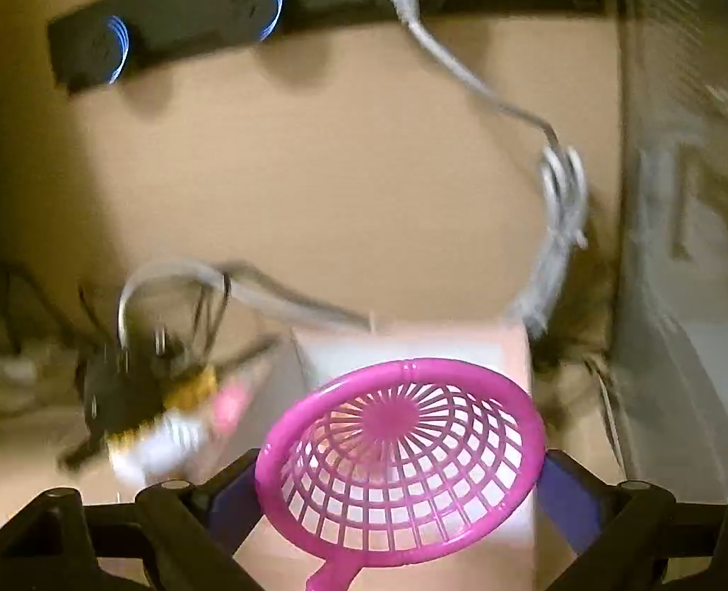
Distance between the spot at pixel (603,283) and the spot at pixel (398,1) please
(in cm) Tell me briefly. The distance from the spot at pixel (603,283) to the spot at pixel (398,1) is 26.4 cm.
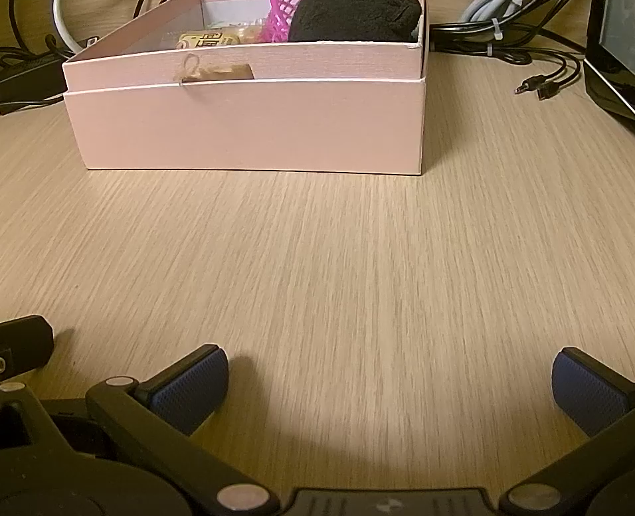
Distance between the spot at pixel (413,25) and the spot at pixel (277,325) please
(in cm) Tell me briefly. The distance from the spot at pixel (413,25) to the spot at pixel (277,325) is 17.3 cm.
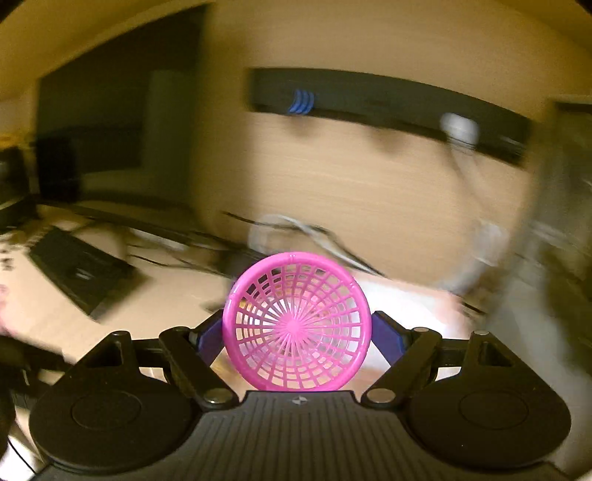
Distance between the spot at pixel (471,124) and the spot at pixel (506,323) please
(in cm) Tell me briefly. The distance from the spot at pixel (471,124) to the spot at pixel (506,323) is 28.7 cm.
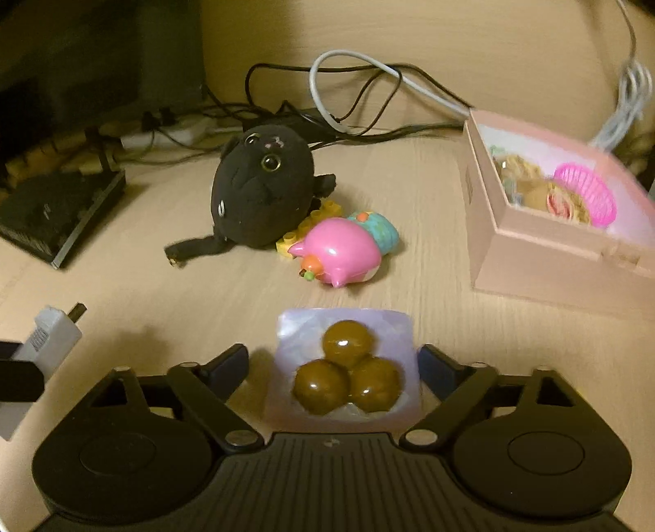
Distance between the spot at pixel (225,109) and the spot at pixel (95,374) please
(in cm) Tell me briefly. The distance from the spot at pixel (225,109) to the spot at pixel (95,374) is 38.6 cm.
